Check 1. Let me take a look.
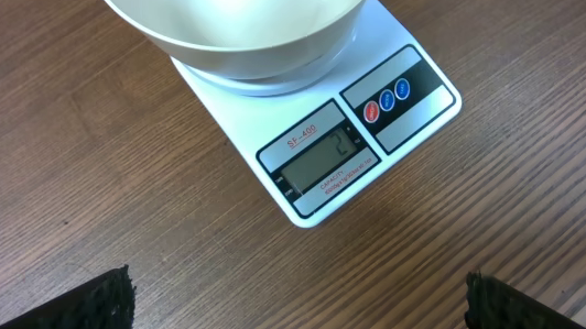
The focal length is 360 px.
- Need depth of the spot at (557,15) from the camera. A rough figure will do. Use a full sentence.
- From the lens, the spot at (557,15) is about 29cm away.
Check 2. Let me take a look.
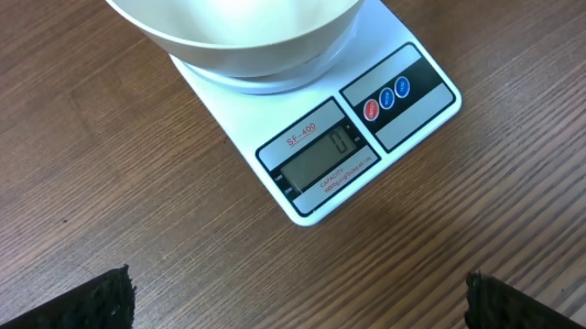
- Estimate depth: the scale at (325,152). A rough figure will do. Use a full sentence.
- The image puts the scale at (325,152) at a depth of 24cm.
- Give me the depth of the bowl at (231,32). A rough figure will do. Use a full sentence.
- In camera coordinates, the bowl at (231,32) has a depth of 24cm.
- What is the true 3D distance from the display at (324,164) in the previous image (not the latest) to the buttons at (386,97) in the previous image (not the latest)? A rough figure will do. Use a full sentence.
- The direct distance between the display at (324,164) in the previous image (not the latest) and the buttons at (386,97) in the previous image (not the latest) works out to 7cm.
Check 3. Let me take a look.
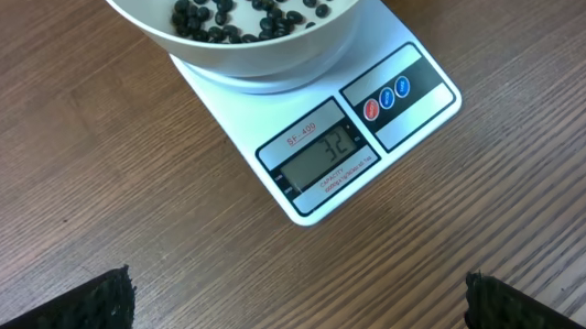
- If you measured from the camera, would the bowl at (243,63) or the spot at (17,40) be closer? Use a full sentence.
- Of the bowl at (243,63) and the spot at (17,40), the lower depth value goes to the bowl at (243,63).
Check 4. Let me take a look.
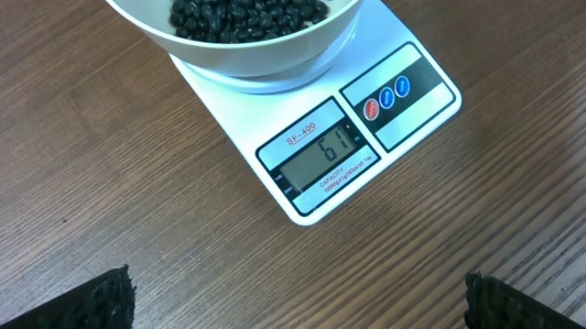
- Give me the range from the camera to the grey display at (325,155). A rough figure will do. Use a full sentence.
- From where the picture was taken, the grey display at (325,155) is about 24cm away.
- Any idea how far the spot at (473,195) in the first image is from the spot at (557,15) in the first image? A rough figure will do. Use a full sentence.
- The spot at (473,195) in the first image and the spot at (557,15) in the first image sit about 18cm from each other.
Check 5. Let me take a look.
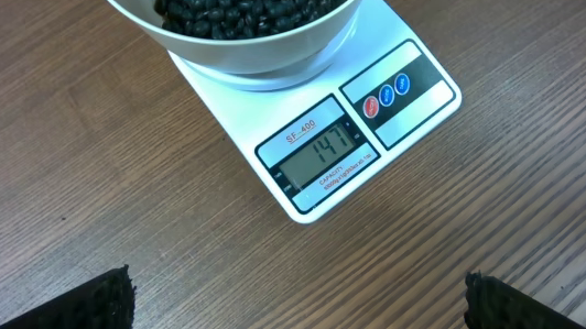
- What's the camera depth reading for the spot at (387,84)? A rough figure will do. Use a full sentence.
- The image puts the spot at (387,84) at a depth of 25cm.
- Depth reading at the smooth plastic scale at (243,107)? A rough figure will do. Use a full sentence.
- The range from the camera to the smooth plastic scale at (243,107) is 25cm.
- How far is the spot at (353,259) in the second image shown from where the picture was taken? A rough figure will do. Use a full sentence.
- Looking through the camera, the spot at (353,259) in the second image shown is about 24cm away.
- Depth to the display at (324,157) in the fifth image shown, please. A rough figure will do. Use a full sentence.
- Looking through the camera, the display at (324,157) in the fifth image shown is about 24cm away.
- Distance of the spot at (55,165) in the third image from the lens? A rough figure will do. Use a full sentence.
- The camera sees the spot at (55,165) in the third image at a depth of 27cm.
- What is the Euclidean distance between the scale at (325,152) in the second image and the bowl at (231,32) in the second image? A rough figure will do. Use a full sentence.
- distance from the scale at (325,152) in the second image to the bowl at (231,32) in the second image is roughly 10cm
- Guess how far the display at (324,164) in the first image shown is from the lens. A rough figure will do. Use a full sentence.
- The scene depth at the display at (324,164) in the first image shown is 24cm.
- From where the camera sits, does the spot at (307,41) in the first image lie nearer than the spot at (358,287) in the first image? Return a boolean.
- True
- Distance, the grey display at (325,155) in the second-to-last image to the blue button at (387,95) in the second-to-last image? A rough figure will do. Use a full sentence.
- The real-world distance between the grey display at (325,155) in the second-to-last image and the blue button at (387,95) in the second-to-last image is approximately 6cm.
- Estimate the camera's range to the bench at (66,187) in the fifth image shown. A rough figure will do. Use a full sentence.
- From where the picture was taken, the bench at (66,187) in the fifth image shown is about 26cm away.
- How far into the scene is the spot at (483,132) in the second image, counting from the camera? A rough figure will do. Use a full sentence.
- The camera is separated from the spot at (483,132) in the second image by 26cm.
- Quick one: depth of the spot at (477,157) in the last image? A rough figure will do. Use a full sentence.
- The spot at (477,157) in the last image sits 26cm from the camera.
